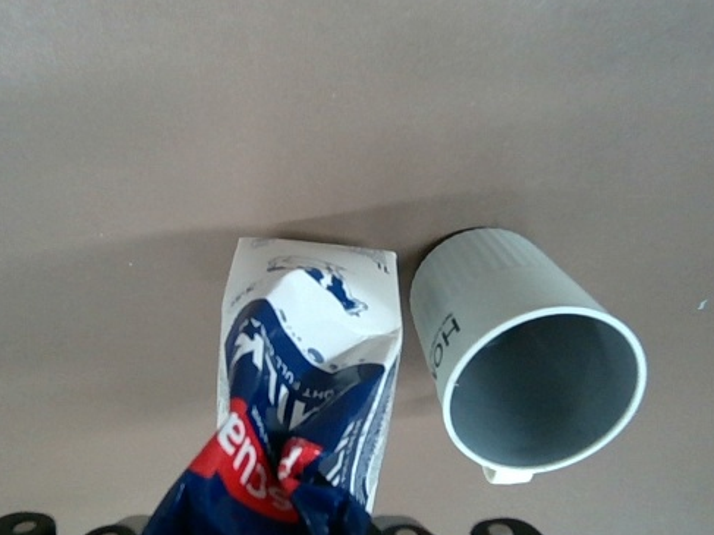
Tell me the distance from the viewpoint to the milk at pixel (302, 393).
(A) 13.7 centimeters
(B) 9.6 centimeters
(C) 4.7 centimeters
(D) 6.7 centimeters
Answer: (A) 13.7 centimeters
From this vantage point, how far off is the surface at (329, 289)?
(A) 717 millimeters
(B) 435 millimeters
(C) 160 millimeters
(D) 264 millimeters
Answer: (C) 160 millimeters
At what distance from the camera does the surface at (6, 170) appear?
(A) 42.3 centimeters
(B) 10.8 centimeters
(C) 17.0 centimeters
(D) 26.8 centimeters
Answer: (D) 26.8 centimeters
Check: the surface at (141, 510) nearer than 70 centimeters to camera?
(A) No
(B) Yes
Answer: (B) Yes
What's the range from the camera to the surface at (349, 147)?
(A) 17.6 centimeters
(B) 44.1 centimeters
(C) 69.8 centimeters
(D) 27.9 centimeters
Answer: (D) 27.9 centimeters
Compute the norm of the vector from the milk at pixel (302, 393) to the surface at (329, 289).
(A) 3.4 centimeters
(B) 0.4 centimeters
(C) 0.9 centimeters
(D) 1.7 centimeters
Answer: (A) 3.4 centimeters
